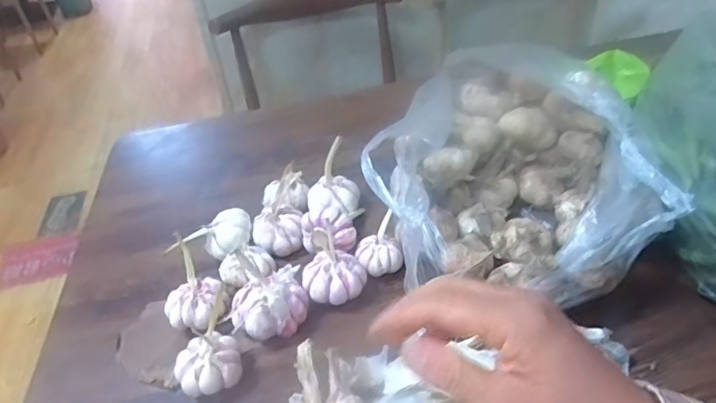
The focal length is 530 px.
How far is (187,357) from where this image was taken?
43.0 cm

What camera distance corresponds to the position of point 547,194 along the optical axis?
544mm

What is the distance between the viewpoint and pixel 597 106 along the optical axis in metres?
0.45

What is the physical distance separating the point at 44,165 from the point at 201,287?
2.27m

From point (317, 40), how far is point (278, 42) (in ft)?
0.33

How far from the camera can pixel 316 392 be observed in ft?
1.29

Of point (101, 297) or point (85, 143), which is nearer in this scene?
point (101, 297)

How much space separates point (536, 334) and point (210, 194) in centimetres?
48.8

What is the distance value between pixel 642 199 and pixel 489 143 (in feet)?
0.48

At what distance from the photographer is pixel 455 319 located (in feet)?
0.85

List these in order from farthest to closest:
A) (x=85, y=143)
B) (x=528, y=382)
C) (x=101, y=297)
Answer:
(x=85, y=143)
(x=101, y=297)
(x=528, y=382)

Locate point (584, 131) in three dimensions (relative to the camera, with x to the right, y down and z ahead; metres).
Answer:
(0.214, -0.066, 0.506)

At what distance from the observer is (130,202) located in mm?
669

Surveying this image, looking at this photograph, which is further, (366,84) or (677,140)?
(366,84)

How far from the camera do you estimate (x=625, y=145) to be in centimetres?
43.5

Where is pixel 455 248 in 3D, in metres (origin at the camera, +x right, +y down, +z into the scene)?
(0.086, 0.041, 0.471)

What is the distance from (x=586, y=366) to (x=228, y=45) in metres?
1.18

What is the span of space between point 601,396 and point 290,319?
0.904ft

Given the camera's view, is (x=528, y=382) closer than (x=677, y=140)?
Yes

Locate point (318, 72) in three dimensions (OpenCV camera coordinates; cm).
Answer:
(-10.4, -34.2, 142.0)

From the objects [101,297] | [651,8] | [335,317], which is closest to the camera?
[335,317]

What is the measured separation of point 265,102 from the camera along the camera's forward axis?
1.42m

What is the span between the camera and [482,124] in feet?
1.75
